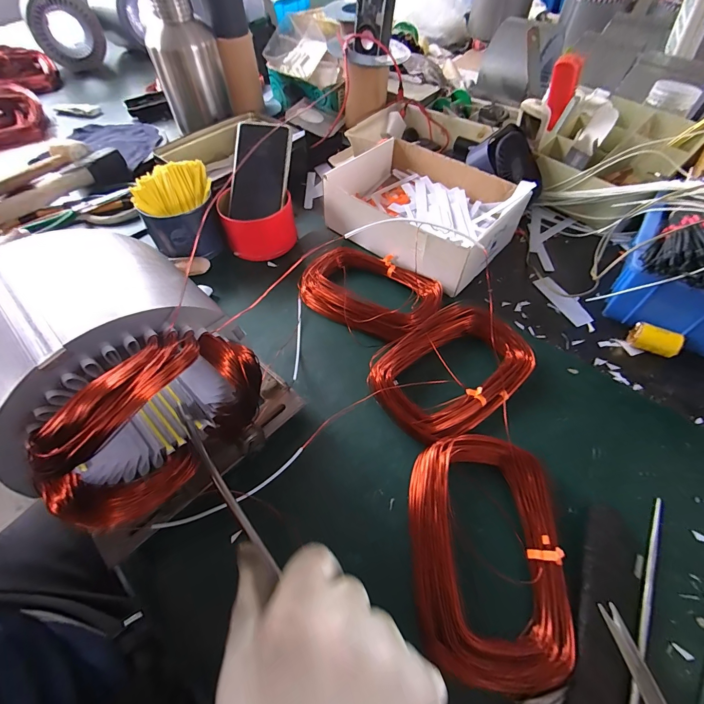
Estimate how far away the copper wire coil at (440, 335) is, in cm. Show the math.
Opposite edges: (393, 419), (510, 326)
Real size ≈ 16.7 cm
Apparent size = √((510 − 393)² + (419 − 326)²) = 149 px
Focal length ≈ 350 px
Depth = focal length × real size / apparent size = 350 × 16.7 / 149 = 39.2 cm
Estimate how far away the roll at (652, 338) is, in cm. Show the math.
Opposite edges: (628, 332), (682, 349)
Real size ≈ 6.6 cm
Apparent size = √((682 − 628)² + (349 − 332)²) = 57 px
Depth = focal length × real size / apparent size = 350 × 6.6 / 57 = 40.5 cm
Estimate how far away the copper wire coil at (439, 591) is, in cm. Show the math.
Opposite edges: (474, 434), (510, 696)
Real size ≈ 21.6 cm
Apparent size = √((510 − 474)² + (696 − 434)²) = 264 px
Depth = focal length × real size / apparent size = 350 × 21.6 / 264 = 28.6 cm
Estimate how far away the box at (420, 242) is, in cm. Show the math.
Opposite edges: (336, 165), (504, 248)
Real size ≈ 27.9 cm
Apparent size = √((504 − 336)² + (248 − 165)²) = 187 px
Depth = focal length × real size / apparent size = 350 × 27.9 / 187 = 52.2 cm
